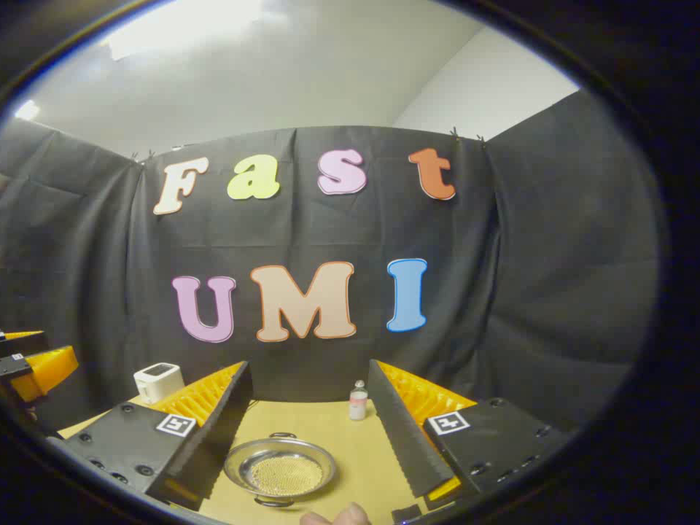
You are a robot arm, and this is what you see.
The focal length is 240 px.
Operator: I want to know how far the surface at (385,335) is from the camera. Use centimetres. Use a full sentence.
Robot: From the viewpoint of this photo, the surface at (385,335) is 83.1 cm away.
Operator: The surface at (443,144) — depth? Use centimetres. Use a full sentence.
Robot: Relative to the camera, the surface at (443,144) sits at a depth of 100.9 cm.
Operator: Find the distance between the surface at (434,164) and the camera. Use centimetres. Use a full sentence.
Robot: The range from the camera to the surface at (434,164) is 96.7 cm.
